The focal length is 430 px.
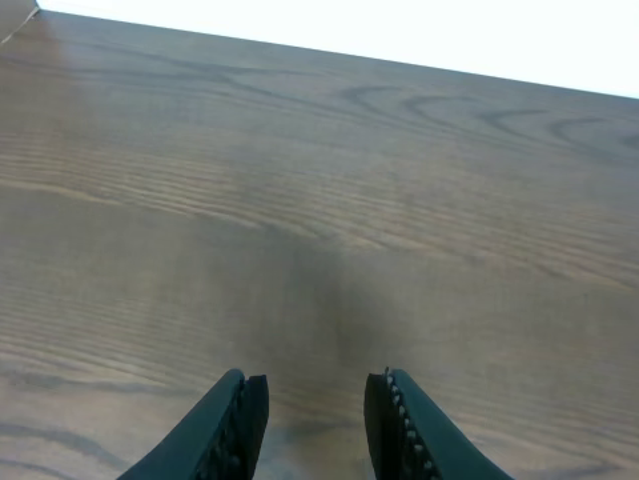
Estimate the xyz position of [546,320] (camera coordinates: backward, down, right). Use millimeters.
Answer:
(-434, 81, 229)

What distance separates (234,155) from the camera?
532mm

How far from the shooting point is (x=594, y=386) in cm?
40.0

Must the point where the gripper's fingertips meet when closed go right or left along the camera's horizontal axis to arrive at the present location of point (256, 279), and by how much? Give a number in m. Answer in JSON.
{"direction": "left", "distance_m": 0.062}

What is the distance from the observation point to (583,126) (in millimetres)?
612

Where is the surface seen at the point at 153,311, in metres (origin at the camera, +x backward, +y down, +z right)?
(-0.411, 0.068, -0.158)

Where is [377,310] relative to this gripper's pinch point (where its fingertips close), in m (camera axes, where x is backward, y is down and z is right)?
(-0.334, 0.035, 0.059)

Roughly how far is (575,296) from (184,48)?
2.030 ft

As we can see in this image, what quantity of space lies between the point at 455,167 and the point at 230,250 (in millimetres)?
299

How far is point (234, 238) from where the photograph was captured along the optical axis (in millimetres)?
464

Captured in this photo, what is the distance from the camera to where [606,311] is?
1.461 ft

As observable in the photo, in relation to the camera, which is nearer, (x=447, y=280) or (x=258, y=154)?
(x=447, y=280)

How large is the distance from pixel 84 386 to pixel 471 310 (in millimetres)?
366

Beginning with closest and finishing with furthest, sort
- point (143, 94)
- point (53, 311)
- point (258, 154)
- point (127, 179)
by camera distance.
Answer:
point (53, 311), point (127, 179), point (258, 154), point (143, 94)

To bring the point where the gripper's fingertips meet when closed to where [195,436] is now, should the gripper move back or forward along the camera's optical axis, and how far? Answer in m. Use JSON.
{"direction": "back", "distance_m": 0.030}

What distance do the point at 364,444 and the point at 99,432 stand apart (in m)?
0.217

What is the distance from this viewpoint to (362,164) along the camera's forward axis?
0.538m

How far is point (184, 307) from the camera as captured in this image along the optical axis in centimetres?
41.5

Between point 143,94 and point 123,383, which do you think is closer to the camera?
point 123,383

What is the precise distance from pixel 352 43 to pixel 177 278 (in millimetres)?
448

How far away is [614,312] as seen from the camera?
445 millimetres

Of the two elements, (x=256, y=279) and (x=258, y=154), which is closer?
(x=256, y=279)

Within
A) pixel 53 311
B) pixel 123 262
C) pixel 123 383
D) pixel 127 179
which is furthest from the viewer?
pixel 127 179

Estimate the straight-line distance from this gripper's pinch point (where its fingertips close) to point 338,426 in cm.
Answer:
29.7

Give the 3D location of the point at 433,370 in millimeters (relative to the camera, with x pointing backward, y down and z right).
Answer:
(-399, 120, 105)

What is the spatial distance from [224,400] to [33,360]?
1.265ft

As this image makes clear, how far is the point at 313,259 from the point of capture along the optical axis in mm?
456
